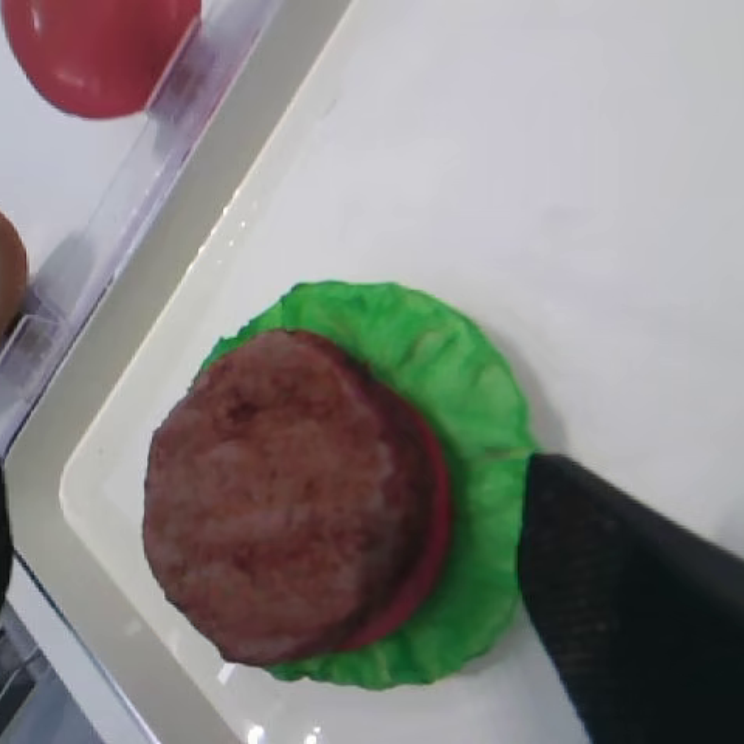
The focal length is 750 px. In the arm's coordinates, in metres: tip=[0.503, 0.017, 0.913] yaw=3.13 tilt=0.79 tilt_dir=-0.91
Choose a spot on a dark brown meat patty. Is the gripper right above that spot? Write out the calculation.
Dark brown meat patty: at (287, 484)
Where the gripper would land: (435, 507)
Gap right in the picture ≈ -0.034 m
Gap up in the picture ≈ 0.006 m
Picture right, in the arm's axes = (cos(yaw), sin(yaw)) = (cos(3.13), sin(3.13)) = (-1.000, 0.012)
Picture up, in the arm's axes = (-sin(yaw), cos(yaw)) = (-0.012, -1.000)
Move = gap right · picture right + gap up · picture up = -0.034 · (-1.000, 0.012) + 0.006 · (-0.012, -1.000) = (0.034, -0.006) m
New position = tip + move = (0.503, 0.017) + (0.034, -0.006) = (0.537, 0.011) m
Length of the move = √(0.034² + (-0.006)²) = 0.035 m
Lined up (within 0.02 m)? 0.035 ≥ 0.02, so no
